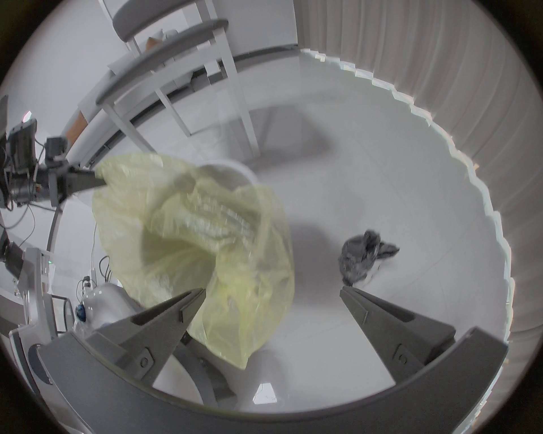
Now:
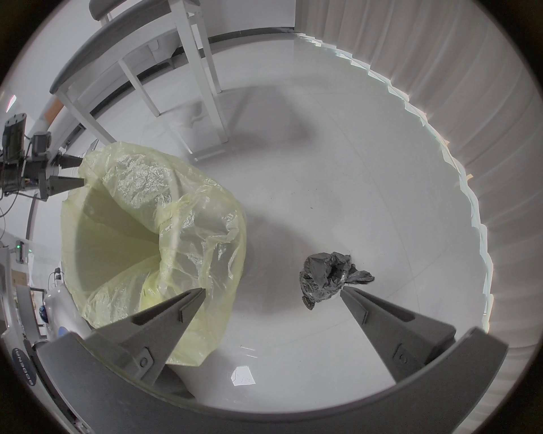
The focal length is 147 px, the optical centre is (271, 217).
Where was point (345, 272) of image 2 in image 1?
[377, 246]
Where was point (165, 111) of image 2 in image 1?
[195, 132]
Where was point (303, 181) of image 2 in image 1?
[328, 186]
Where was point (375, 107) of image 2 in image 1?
[382, 114]
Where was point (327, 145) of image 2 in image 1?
[345, 154]
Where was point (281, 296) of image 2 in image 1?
[319, 286]
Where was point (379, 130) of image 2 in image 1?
[388, 136]
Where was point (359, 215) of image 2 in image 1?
[379, 211]
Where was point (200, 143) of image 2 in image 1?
[231, 161]
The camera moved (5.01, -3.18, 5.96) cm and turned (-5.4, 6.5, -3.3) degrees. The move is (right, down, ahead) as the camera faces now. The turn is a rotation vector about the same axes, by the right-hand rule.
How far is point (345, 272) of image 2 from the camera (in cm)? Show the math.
Same point in image 1: (377, 246)
Lens distortion: too large to triangulate
Depth ~ 16.7 cm
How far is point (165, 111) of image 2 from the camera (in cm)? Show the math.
Same point in image 1: (195, 132)
Lens distortion: too large to triangulate
Depth ~ 52.7 cm
